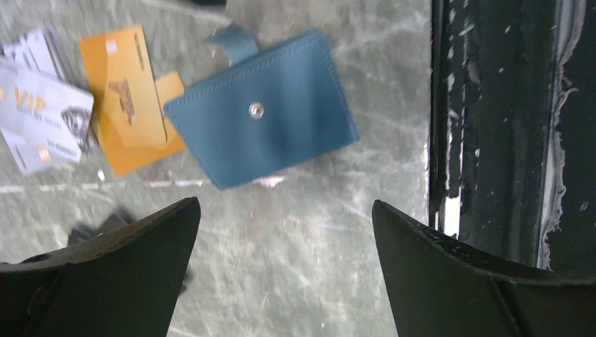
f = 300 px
[request] depth from camera for the desk at (295, 281)
(A) 419 millimeters
(B) 241 millimeters
[reply] (B) 241 millimeters
[request] depth from camera for the teal card holder at (261, 137)
(A) 196 millimeters
(B) 426 millimeters
(C) 90 millimeters
[reply] (A) 196 millimeters
[request] depth from camera for point (449, 317)
(A) 74 millimeters
(B) 43 millimeters
[reply] (A) 74 millimeters
